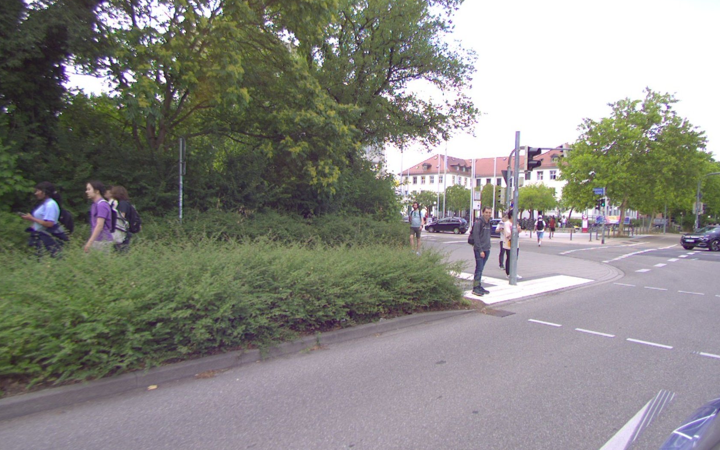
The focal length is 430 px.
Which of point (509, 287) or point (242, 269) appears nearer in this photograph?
point (242, 269)

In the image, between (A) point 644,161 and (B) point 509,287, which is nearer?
(B) point 509,287

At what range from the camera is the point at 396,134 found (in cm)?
2372

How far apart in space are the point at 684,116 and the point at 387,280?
37555 millimetres

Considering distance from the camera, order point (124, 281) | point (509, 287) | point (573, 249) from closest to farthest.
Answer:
point (124, 281)
point (509, 287)
point (573, 249)

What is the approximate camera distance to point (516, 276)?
33.1 ft

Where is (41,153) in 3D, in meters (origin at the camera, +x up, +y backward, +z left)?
(1.74, -10.50, 8.08)

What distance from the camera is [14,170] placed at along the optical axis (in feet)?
29.6

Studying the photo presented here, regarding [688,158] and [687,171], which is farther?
[687,171]

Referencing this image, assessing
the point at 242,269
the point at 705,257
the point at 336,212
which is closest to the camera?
the point at 242,269

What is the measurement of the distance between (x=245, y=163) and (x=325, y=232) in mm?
3194

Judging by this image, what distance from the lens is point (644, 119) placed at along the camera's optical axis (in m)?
35.8

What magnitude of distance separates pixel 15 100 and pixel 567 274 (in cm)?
1526

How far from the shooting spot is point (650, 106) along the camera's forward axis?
35847 millimetres

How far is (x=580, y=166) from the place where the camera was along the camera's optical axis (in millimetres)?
35823

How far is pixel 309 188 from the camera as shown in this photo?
49.0 feet

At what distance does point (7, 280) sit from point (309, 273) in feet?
9.79

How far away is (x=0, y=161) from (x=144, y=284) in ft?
23.3

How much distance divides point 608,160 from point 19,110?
38.2 meters

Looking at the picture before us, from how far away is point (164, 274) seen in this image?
4.33 metres

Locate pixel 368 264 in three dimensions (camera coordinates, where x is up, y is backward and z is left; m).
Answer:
(-0.55, -6.29, -0.12)

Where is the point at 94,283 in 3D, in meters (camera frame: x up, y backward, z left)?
(-0.54, -4.03, 2.56)

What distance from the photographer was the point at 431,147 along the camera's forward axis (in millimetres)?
28728
